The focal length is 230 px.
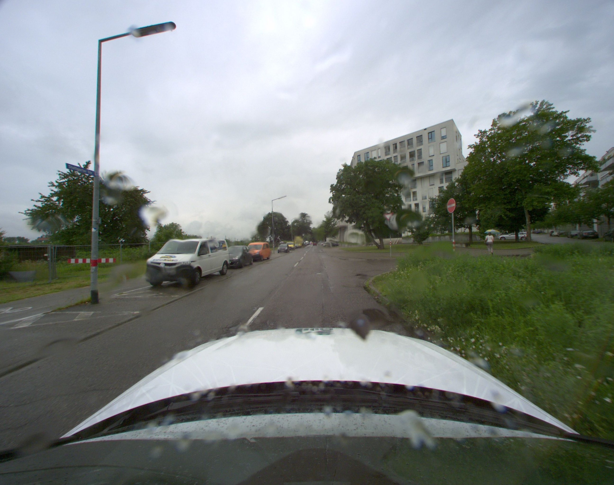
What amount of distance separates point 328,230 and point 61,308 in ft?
191

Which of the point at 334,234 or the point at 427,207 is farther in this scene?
the point at 334,234

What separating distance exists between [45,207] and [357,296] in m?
40.5

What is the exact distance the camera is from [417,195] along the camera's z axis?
56717 mm

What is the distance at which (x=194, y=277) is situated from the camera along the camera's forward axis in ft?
31.2

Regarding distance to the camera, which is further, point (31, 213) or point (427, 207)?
point (427, 207)

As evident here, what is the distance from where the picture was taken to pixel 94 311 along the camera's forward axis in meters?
5.89

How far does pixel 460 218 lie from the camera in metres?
33.5

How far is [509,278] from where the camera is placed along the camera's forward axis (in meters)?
3.74

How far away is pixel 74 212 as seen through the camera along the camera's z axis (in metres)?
26.9

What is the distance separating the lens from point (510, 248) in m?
22.3

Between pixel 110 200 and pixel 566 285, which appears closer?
pixel 566 285

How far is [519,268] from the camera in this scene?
505 cm

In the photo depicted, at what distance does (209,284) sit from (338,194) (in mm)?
23573

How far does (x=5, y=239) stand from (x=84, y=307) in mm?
13500

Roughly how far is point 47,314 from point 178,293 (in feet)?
9.69

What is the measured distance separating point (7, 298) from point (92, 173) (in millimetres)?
5143

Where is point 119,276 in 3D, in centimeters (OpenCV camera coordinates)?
(-1127, 204, 1348)

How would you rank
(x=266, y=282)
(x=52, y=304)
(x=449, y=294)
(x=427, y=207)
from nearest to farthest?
(x=449, y=294) < (x=52, y=304) < (x=266, y=282) < (x=427, y=207)

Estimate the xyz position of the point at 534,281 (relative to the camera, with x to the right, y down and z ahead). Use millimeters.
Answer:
(3345, 590, 3438)

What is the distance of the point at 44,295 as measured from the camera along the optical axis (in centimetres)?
798

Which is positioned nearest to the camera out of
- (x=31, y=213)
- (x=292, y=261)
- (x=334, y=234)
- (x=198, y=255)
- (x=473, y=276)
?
(x=473, y=276)

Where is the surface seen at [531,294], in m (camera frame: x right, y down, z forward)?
(3.12, 0.74, 3.25)
